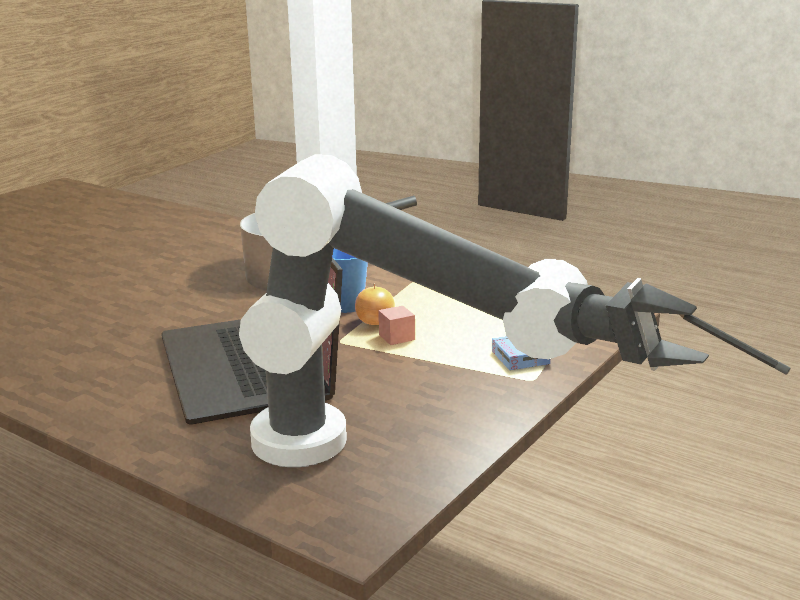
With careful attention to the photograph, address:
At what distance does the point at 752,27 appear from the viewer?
437.8 cm

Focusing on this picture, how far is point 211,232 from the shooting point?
2194 millimetres

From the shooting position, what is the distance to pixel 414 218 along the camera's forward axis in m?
1.19

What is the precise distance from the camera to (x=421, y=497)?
1.20 m

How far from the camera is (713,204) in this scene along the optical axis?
447.7 centimetres

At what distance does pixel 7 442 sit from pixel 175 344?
1212 millimetres

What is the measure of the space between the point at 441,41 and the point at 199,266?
346.1 centimetres

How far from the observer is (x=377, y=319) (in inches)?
65.40

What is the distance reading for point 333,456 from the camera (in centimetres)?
128.1

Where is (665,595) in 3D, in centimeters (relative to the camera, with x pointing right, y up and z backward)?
(55.5, -61.7, -194.8)

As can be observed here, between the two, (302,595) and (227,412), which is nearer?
(227,412)

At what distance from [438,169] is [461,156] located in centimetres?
22.4

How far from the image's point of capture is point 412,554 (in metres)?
1.13

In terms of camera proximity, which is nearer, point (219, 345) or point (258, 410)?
point (258, 410)

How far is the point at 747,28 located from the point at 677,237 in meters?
1.15

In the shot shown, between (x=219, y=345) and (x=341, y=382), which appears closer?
(x=341, y=382)

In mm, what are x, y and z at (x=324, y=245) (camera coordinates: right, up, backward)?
(-92, 66, -1137)
